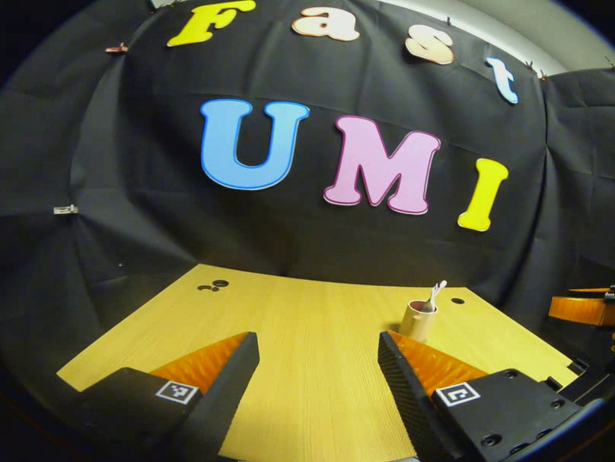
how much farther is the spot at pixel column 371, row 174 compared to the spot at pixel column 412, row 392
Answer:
Around 635 mm
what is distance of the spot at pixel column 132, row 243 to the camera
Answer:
Around 698 mm
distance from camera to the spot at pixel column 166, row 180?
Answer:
Around 704 mm
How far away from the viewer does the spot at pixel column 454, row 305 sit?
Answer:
Around 752 mm
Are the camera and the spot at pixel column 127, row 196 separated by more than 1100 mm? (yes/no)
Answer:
No
